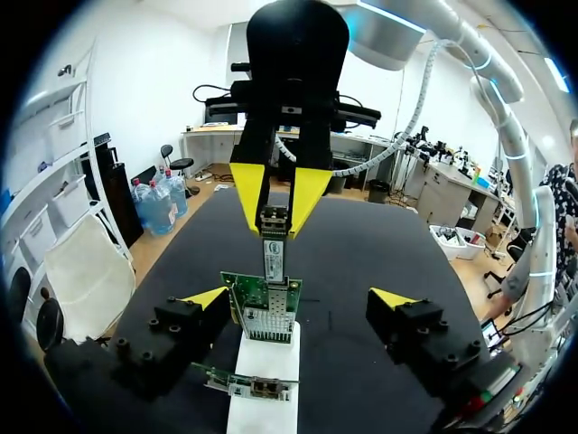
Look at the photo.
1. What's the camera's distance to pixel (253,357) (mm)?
195 mm
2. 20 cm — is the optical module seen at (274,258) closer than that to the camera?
yes
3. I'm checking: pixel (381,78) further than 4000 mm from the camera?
no
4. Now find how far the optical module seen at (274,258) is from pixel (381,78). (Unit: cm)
314.4 cm
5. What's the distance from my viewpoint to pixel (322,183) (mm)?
126 mm
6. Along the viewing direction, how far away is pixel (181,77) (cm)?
165.3 cm
